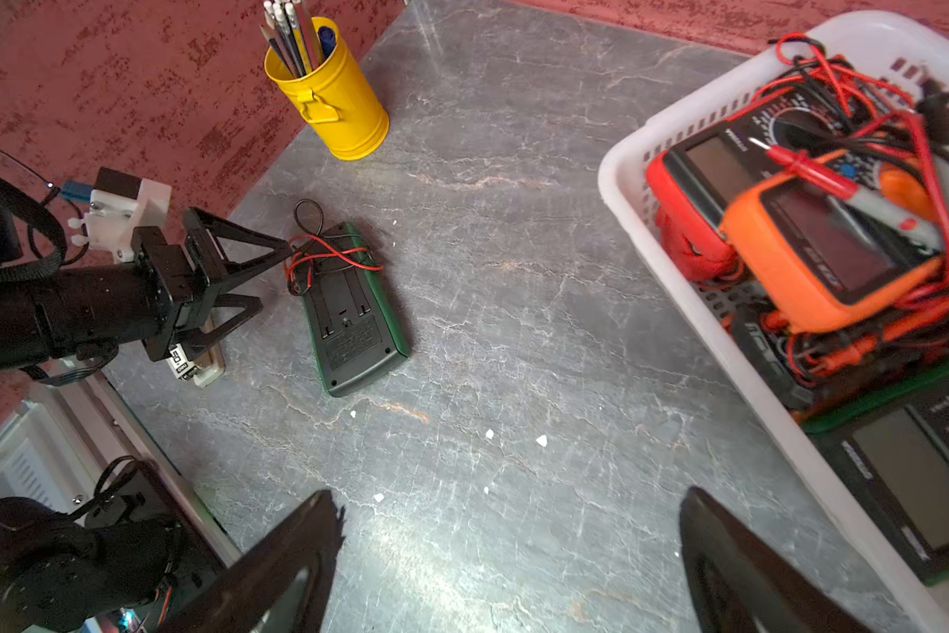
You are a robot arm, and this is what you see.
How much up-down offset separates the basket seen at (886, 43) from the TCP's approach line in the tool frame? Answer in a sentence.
You need 13.6 centimetres up.
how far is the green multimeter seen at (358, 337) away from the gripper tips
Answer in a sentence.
The fingertips are 29.9 centimetres from the green multimeter seen at (358, 337).
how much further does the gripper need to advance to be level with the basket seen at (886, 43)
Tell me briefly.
27.3 centimetres from the fingertips.
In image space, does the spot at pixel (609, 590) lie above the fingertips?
No.
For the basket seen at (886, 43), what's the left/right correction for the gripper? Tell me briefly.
Looks like 29.5 centimetres right.
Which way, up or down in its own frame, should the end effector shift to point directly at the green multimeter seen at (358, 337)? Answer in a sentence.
In the tool frame, the vertical direction toward the green multimeter seen at (358, 337) is down.
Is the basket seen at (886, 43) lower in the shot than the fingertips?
No.
